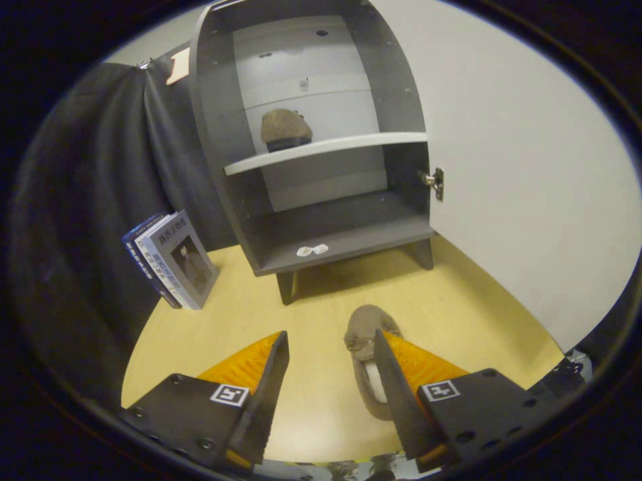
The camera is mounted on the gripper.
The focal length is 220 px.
Q: Which is closer to the camera if you compare the surface at x=243, y=281 and the surface at x=400, y=139?
A: the surface at x=400, y=139
Q: Is the distance from the camera to the surface at x=267, y=192 smaller than the distance from the camera to the surface at x=156, y=206? (Y/N)
A: Y
Q: What's the z-distance of the surface at x=312, y=401 from the camera (m)?
A: approximately 0.252m
Q: What depth does the camera see the surface at x=208, y=268 at (m)?
A: approximately 0.570m
Q: the depth at the surface at x=301, y=115 (m)?
A: approximately 0.484m
Q: What is the true 3D distance from the surface at x=243, y=281 to the surface at x=156, y=206 (m)?
A: approximately 0.537m
